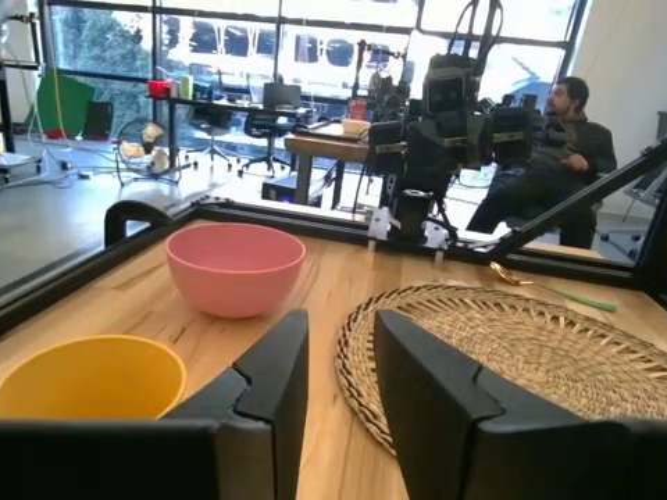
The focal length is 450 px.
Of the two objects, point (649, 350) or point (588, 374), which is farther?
point (649, 350)

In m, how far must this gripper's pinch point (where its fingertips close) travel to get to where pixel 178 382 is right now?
0.149

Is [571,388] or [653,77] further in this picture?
[653,77]

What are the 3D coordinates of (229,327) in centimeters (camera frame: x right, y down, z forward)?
(-11.1, 8.2, 47.2)

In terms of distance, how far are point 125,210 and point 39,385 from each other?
515 millimetres

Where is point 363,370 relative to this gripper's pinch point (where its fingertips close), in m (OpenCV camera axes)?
(0.025, 0.093, 0.316)

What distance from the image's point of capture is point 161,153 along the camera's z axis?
4.716 m

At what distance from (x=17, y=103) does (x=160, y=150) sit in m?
1.634

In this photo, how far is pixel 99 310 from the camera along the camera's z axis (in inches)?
18.49

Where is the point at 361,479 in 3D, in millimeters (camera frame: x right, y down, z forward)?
(19, 159, 311)

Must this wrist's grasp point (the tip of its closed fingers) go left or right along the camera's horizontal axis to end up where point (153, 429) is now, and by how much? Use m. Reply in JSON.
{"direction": "left", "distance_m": 0.017}

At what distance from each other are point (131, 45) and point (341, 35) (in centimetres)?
224.0

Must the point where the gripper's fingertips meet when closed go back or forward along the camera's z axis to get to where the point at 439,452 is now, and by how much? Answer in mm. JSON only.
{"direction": "back", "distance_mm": 40}

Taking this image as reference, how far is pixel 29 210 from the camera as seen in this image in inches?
131.60

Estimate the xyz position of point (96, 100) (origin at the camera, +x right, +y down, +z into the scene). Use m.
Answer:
(-2.638, -1.663, 4.824)

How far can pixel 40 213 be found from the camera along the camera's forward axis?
330.9 centimetres

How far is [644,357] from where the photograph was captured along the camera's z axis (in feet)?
1.694

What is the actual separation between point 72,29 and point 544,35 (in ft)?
15.126

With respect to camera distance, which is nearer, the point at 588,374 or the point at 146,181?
the point at 588,374

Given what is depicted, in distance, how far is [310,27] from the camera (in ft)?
13.521

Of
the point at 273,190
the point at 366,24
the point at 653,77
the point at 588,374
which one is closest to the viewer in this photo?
the point at 588,374

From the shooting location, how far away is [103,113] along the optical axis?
4.846 metres

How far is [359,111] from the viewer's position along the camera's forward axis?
8.212 feet

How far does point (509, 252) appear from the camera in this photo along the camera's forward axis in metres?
0.739

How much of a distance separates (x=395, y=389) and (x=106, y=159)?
5459 millimetres

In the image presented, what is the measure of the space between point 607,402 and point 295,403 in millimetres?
451

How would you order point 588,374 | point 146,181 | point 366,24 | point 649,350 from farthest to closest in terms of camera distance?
point 146,181 > point 366,24 > point 649,350 > point 588,374
